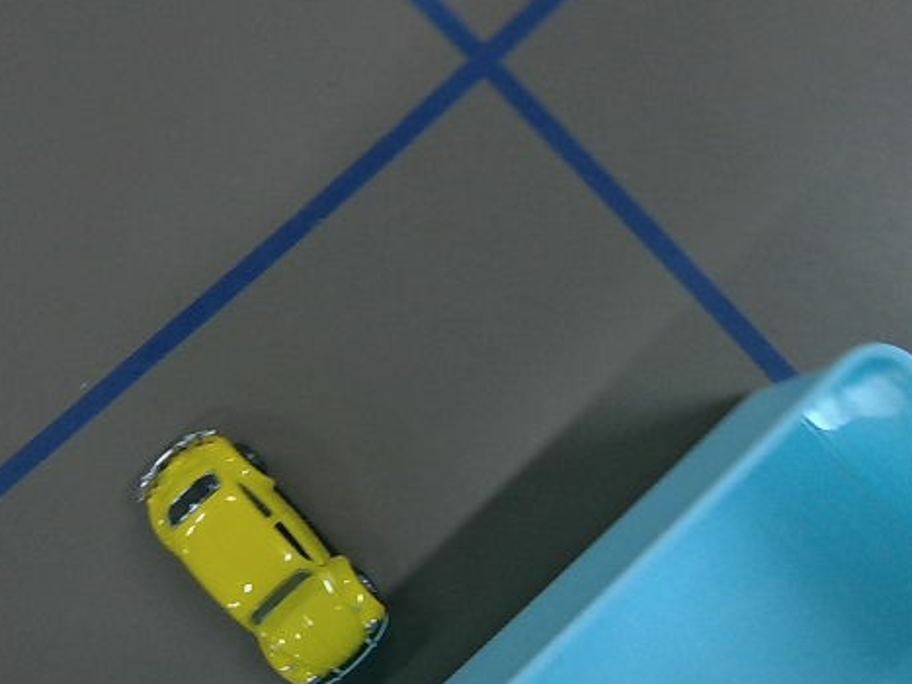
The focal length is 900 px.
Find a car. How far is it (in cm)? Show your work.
Pixel: (217, 511)
Edge pixels: (166, 450), (357, 664)
Apparent size = √((357 − 166)² + (664 − 450)²) = 287 px
Physical size ≈ 11.6 cm
Depth = focal length × physical size ÷ apparent size = 900 × 11.6 ÷ 287 = 36.4 cm
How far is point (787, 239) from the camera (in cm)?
37.3
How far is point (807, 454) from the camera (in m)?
0.365
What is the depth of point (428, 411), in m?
0.374
